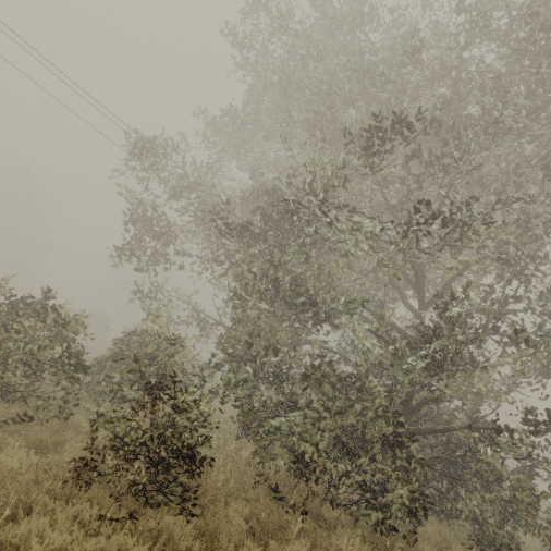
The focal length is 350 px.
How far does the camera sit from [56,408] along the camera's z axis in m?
9.53

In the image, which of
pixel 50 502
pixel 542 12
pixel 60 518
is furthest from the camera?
pixel 542 12

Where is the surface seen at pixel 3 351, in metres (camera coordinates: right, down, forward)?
(-5.90, 1.64, 7.46)

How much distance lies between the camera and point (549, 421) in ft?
19.5

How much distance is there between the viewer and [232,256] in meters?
9.88

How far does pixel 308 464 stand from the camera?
7437 mm

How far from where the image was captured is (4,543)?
3.99 meters

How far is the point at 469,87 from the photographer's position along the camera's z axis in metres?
7.54

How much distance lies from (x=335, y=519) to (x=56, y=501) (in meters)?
6.02

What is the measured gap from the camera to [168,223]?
11.6 meters

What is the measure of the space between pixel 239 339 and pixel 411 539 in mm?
5775

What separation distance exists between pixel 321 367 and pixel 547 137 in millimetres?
6949

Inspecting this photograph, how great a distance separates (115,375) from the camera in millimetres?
7899

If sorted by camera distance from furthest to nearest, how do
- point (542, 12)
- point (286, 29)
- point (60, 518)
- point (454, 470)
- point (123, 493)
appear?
1. point (286, 29)
2. point (454, 470)
3. point (542, 12)
4. point (123, 493)
5. point (60, 518)

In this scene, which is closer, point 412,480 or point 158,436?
point 158,436

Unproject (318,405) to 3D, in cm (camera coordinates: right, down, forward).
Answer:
(87, 266, 710)

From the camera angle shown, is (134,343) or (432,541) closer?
(432,541)

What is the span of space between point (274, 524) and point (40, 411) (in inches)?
249

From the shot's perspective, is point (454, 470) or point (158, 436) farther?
point (454, 470)

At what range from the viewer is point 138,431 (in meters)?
5.53

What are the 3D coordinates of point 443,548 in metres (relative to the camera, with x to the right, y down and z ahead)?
(4.02, 6.53, 8.33)

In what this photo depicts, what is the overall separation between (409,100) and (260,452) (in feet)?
31.0

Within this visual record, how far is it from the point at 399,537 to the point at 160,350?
676 cm
